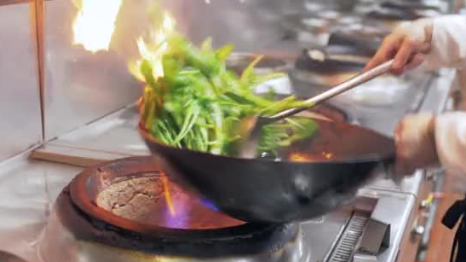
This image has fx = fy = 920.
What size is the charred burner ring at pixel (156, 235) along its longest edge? Approximately 0.38 m.
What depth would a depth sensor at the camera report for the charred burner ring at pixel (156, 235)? Approximately 1.43 m.
